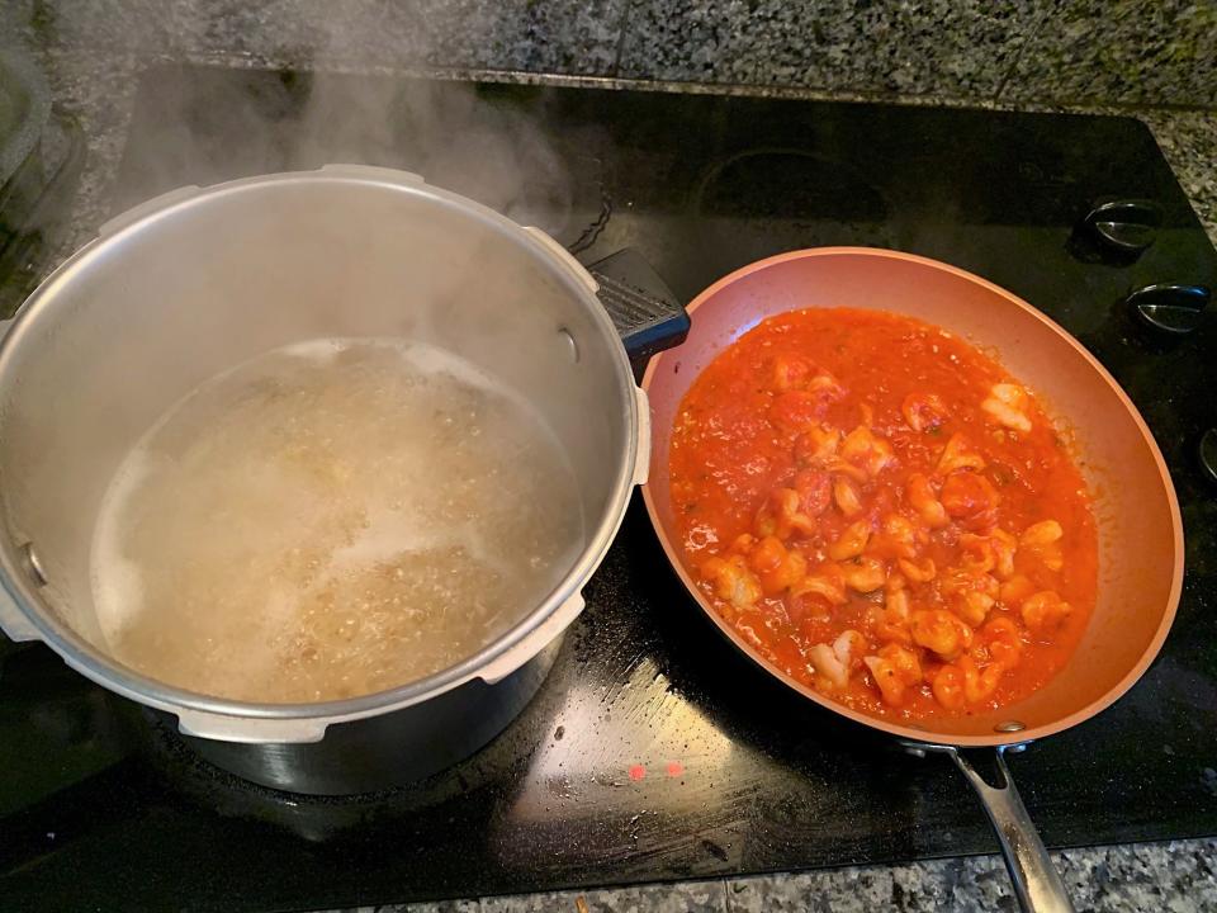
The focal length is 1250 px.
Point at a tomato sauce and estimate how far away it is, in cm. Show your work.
Pixel: (882, 514)
Edge pixels: (708, 365), (1065, 658)
Size in the image = √((1065 - 708)² + (658 - 365)²) = 462 px
Actual size ≈ 24.1 cm
Distance from the camera = focal length × actual size / size in the image = 1250 × 24.1 / 462 = 65.2 cm
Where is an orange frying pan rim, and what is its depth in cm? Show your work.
Pixel: (874, 719)
Edge pixels: (710, 285), (1117, 696)
Size in the image = √((1117 - 710)² + (696 - 285)²) = 578 px
Actual size ≈ 25.9 cm
Distance from the camera = focal length × actual size / size in the image = 1250 × 25.9 / 578 = 56.0 cm
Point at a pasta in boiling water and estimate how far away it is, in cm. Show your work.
Pixel: (332, 523)
Edge pixels: (96, 583), (568, 466)
Size in the image = √((568 - 96)² + (583 - 466)²) = 486 px
Actual size ≈ 23.6 cm
Distance from the camera = focal length × actual size / size in the image = 1250 × 23.6 / 486 = 60.7 cm
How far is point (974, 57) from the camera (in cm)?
81.0
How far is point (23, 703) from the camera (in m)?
0.551
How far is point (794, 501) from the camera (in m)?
0.626
